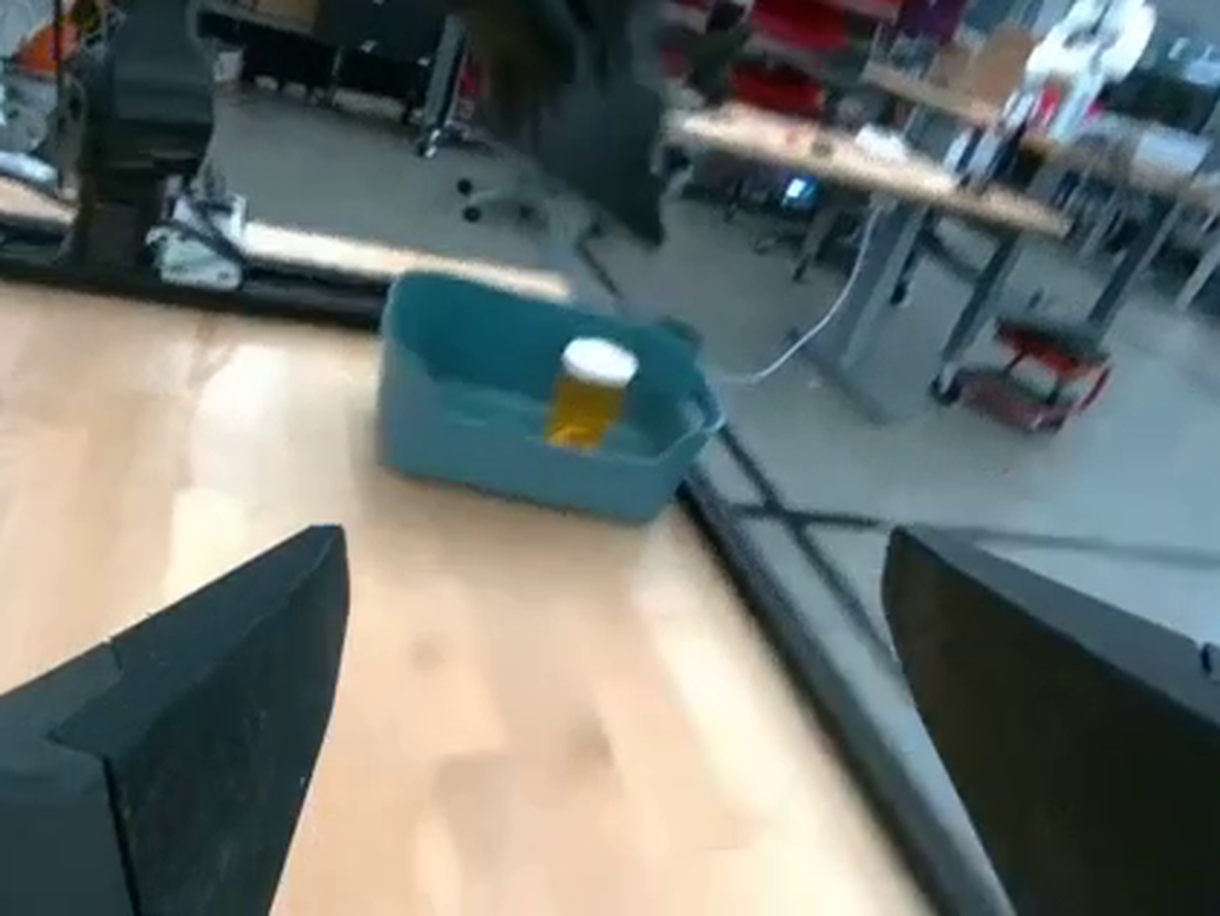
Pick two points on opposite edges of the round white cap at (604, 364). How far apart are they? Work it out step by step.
Actual size: about 4.5 cm
Edge pixels: (566, 351), (634, 374)
Size in the image = sqrt((634 - 566)^2 + (374 - 351)^2) = 72 px
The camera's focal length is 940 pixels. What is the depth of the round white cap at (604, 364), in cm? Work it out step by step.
Distance = focal length * actual size / size in the image = 940 * 4.5 / 72 = 58.8 cm
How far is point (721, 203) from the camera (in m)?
4.59
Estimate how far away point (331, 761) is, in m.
0.35
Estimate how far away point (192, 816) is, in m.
0.07
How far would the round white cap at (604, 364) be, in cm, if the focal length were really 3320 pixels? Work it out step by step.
Distance = focal length * actual size / size in the image = 3320 * 4.5 / 72 = 207.5 cm
